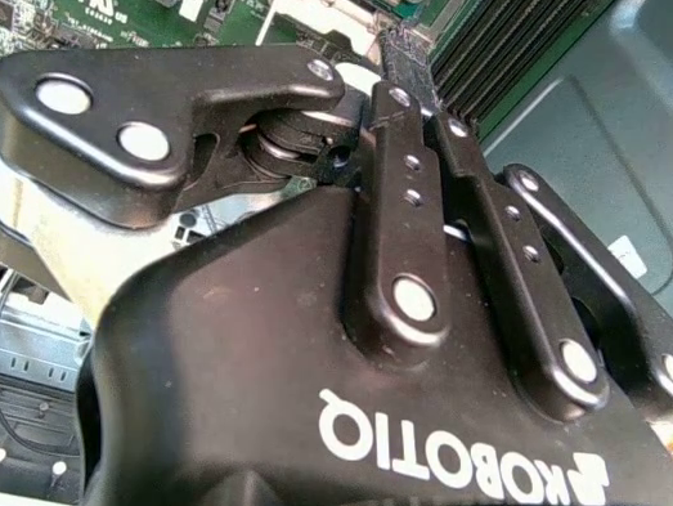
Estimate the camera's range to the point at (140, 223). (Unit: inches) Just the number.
2.8

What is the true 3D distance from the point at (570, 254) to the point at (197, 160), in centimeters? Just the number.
7.5

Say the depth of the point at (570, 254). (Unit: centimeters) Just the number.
10.2

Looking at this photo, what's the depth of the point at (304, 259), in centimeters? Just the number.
6.9

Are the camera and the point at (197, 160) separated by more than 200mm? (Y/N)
N.

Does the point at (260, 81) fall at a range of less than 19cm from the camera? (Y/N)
Y.

